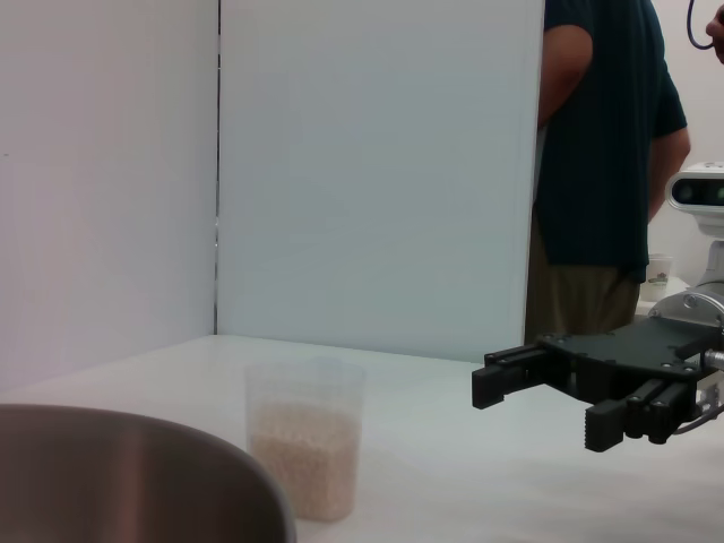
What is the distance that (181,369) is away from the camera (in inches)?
28.37

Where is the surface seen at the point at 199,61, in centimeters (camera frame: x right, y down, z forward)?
(-18.6, -25.7, 83.6)

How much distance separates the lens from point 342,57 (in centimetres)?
82.2

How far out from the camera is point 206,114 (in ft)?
2.81

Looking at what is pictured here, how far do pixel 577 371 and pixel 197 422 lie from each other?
312 millimetres

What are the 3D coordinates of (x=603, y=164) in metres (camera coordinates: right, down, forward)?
(0.386, -0.171, 1.076)

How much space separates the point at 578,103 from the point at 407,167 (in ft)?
1.30

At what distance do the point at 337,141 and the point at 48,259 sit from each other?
0.35m

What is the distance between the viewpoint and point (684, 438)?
546mm

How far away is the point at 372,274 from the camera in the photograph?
32.66 inches

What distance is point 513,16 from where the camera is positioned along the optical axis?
0.75 meters

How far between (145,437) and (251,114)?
59.1 cm

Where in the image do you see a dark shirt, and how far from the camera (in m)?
(605, 147), 1.069 m

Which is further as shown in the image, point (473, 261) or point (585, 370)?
point (473, 261)

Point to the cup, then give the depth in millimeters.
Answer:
[306,436], 367 millimeters

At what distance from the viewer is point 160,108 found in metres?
0.78

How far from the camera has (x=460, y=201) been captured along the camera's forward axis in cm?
78.6

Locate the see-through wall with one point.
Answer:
(306,458)

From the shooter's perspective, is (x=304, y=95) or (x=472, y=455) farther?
(x=304, y=95)

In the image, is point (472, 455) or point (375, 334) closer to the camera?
point (472, 455)
